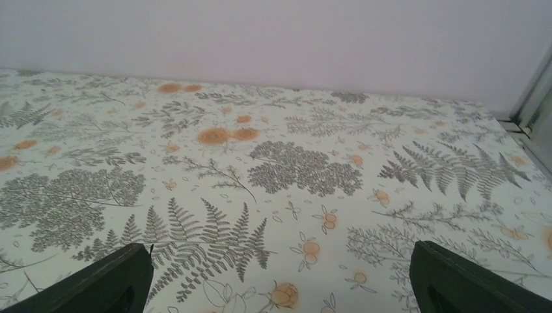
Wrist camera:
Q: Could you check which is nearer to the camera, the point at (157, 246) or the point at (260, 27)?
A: the point at (157, 246)
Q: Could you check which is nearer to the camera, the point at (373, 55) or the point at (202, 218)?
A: the point at (202, 218)
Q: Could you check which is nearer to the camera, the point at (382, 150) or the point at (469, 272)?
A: the point at (469, 272)
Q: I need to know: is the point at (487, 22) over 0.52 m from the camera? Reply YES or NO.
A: NO
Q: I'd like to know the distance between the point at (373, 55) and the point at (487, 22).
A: 0.146 m
